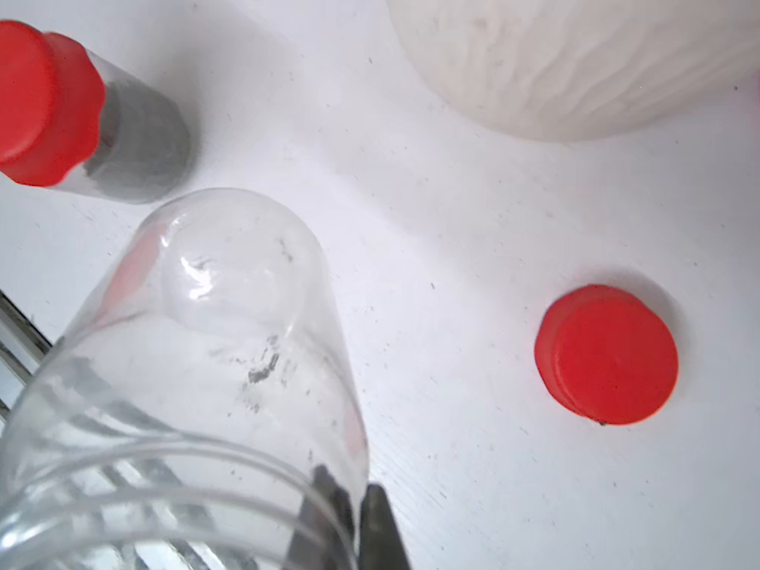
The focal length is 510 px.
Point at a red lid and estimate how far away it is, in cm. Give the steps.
Location: (22, 91)
Endpoints: (2, 172), (43, 34)
Size in the image = √((43 − 2)² + (172 − 34)²) = 144 px
Actual size ≈ 6.2 cm
Depth = focal length × actual size ÷ size in the image = 510 × 6.2 ÷ 144 = 22.0 cm
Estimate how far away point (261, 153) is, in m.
0.346
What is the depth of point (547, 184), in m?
0.313
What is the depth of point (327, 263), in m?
0.333
